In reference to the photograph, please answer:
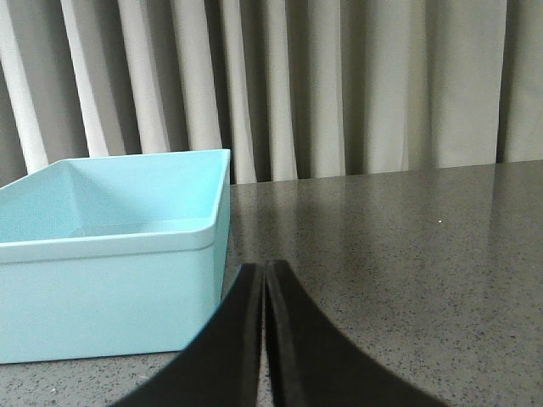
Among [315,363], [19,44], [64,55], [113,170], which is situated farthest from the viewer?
[64,55]

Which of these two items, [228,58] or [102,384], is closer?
[102,384]

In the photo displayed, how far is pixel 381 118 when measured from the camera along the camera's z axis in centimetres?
75.6

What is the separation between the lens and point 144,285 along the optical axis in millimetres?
294

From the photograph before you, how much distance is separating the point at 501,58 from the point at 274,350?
2.603ft

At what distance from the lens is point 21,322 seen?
0.301 metres

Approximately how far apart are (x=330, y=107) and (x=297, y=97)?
63 mm

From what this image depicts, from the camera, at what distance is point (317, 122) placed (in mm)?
757

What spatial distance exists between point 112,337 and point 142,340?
0.072ft

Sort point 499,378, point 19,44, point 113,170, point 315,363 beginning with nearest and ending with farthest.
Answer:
point 315,363
point 499,378
point 113,170
point 19,44

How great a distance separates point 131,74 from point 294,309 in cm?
71.9

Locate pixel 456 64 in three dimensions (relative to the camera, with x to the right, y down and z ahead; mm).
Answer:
(327, -214, 742)

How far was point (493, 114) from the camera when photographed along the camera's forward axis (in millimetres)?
764

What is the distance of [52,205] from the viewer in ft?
1.763

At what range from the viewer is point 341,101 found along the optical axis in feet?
2.440

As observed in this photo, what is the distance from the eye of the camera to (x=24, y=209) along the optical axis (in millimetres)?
481

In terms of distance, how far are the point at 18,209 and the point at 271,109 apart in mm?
428

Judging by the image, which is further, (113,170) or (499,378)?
(113,170)

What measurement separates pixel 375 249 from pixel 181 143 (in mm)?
461

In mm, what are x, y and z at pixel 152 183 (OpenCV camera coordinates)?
(-169, -2, 588)

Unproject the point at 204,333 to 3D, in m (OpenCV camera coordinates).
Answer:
(-0.012, 0.028, 0.078)

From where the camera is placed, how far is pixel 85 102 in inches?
28.76

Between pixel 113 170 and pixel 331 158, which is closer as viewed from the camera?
pixel 113 170
